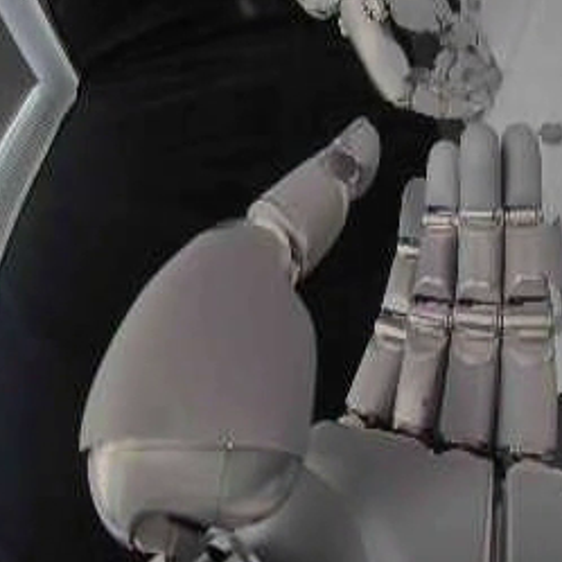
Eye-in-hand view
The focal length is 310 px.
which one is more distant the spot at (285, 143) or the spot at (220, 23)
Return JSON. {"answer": "spot at (220, 23)"}
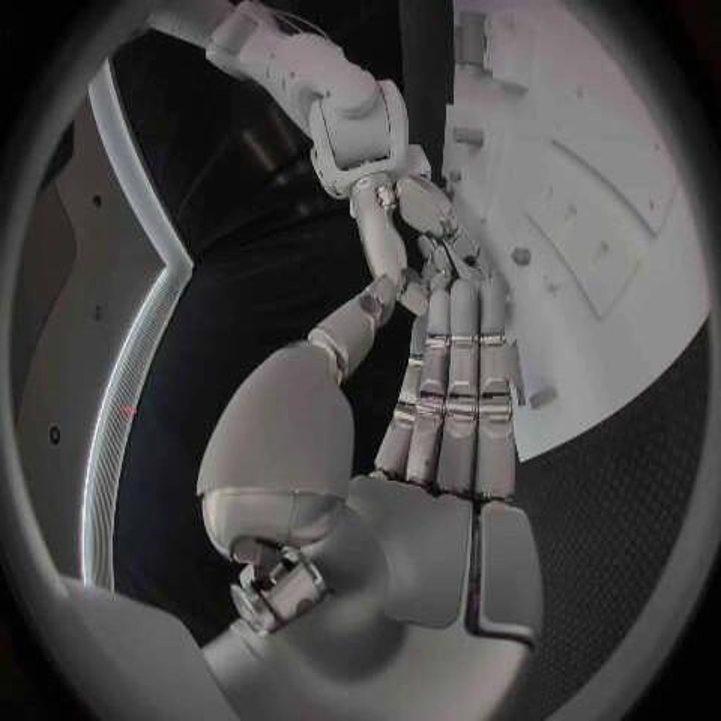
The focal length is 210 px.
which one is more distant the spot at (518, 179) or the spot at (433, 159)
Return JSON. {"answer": "spot at (433, 159)"}
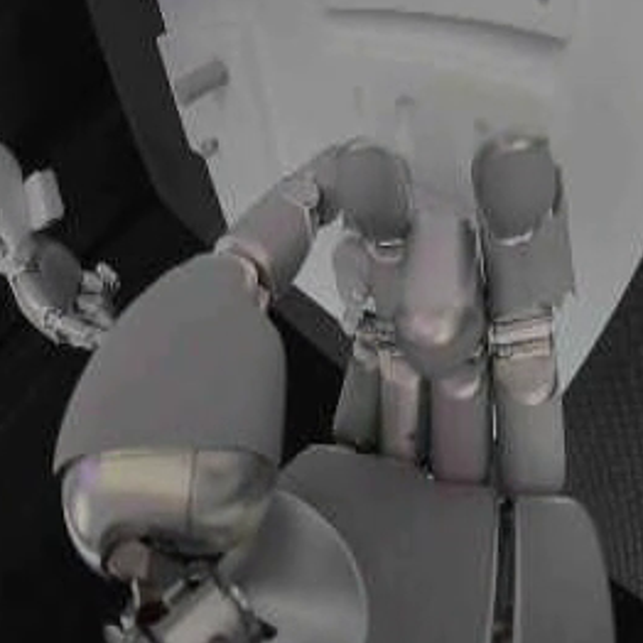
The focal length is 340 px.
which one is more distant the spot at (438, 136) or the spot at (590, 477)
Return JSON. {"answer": "spot at (590, 477)"}
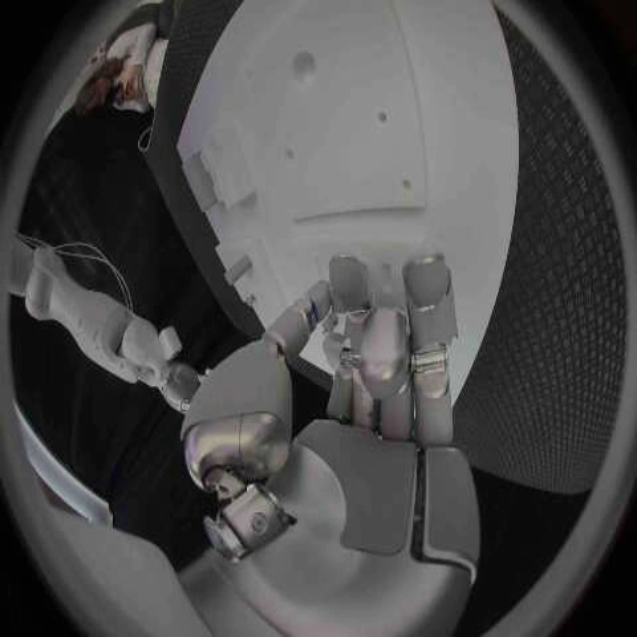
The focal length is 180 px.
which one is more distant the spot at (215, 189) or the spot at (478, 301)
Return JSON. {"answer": "spot at (215, 189)"}
